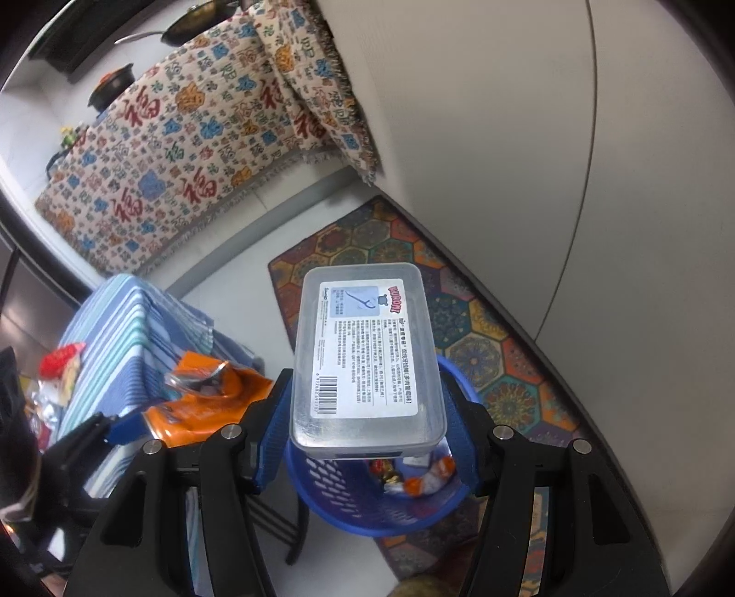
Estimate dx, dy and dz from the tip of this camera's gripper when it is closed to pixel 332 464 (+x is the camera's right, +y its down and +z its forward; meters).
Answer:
(-0.056, 0.238, 0.292)

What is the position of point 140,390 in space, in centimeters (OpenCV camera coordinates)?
(-22.2, 8.6, 20.4)

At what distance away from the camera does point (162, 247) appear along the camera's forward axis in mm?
819

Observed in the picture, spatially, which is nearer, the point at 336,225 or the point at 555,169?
the point at 555,169

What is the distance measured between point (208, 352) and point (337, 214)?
2.266 ft

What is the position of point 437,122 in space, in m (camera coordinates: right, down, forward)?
(0.103, -0.257, 0.331)

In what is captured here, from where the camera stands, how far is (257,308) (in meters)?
0.852

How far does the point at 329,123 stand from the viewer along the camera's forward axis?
0.601m

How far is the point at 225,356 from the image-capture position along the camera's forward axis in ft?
1.755

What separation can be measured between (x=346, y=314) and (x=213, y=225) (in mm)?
966

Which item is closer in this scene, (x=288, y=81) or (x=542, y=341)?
(x=542, y=341)

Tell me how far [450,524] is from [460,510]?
0.036 meters

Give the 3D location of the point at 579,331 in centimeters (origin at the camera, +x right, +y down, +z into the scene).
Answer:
(28.8, 3.8, 29.6)

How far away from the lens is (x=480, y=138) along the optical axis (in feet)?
0.895

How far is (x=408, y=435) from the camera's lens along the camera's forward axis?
95mm

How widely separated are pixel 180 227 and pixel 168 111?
41.1 cm

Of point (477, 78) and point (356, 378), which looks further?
point (477, 78)

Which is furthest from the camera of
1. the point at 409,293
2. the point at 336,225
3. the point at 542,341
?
the point at 336,225

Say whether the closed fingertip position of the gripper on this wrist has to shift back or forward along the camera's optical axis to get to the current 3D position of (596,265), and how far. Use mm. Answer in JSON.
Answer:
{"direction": "forward", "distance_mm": 84}

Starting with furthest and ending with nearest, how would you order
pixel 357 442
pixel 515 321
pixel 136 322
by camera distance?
pixel 515 321 → pixel 136 322 → pixel 357 442

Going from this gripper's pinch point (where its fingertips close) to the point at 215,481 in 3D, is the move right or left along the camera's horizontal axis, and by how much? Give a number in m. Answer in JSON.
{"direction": "left", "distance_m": 0.040}

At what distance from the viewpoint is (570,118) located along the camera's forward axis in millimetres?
143

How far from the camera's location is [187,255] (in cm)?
90.8

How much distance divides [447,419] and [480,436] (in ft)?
0.075

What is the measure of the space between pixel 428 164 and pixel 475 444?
47.1cm

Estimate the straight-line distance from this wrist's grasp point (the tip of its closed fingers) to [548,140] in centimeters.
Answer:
25.3

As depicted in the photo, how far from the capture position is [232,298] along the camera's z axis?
92.0 cm
